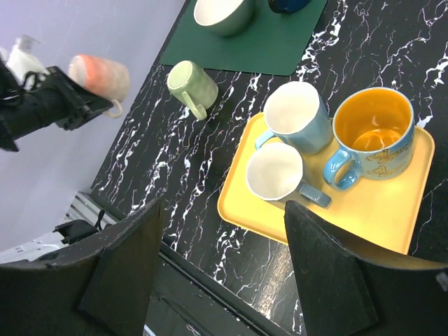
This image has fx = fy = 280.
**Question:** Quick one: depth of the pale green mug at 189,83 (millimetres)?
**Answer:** 568 millimetres

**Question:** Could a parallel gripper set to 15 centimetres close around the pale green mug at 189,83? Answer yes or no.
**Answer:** yes

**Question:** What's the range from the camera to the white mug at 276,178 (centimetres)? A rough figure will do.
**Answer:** 36 centimetres

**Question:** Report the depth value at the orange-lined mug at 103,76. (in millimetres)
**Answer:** 492 millimetres

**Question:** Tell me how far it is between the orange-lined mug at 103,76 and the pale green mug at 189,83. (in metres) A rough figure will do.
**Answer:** 0.16 metres

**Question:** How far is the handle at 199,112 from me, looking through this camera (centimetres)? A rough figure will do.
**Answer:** 59 centimetres

